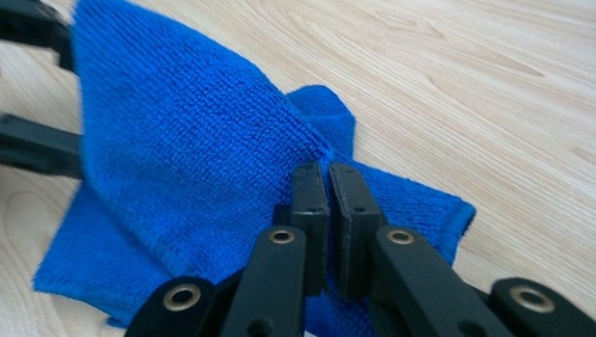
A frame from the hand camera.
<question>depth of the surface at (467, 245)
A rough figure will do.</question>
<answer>About 14cm</answer>
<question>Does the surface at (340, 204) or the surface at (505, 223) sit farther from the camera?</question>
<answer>The surface at (505, 223)</answer>
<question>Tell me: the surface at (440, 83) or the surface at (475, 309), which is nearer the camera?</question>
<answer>The surface at (475, 309)</answer>
